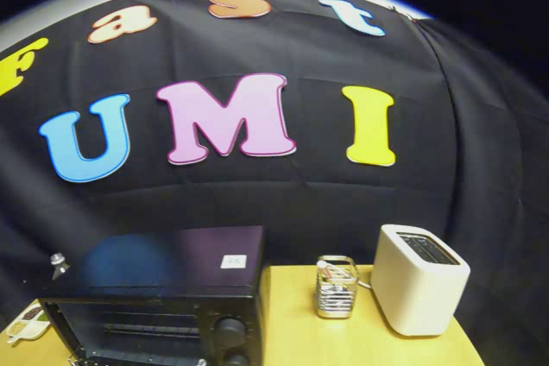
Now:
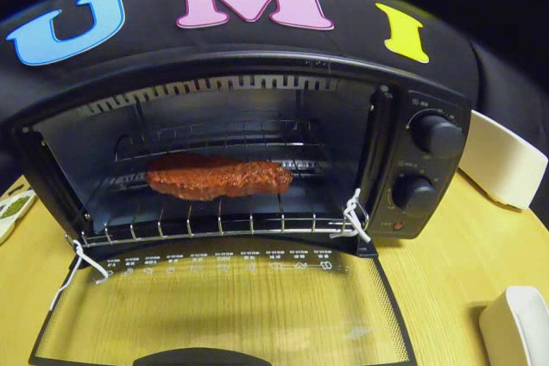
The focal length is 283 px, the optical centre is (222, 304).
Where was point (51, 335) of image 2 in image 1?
out of view
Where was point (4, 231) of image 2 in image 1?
[40, 331]
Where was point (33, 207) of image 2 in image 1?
hidden
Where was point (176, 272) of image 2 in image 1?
out of view
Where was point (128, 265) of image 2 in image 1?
out of view
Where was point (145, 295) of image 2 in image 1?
out of view
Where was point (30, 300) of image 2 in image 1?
out of view
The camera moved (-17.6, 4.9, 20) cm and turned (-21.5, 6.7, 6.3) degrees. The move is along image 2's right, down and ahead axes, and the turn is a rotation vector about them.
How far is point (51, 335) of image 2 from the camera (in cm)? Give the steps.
Same point in image 1: out of view, so can't triangulate
Depth ≈ 23.8 cm
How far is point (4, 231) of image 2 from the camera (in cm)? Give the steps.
Same point in image 1: (40, 331)
Lens distortion: too large to triangulate
Depth ≈ 32.1 cm
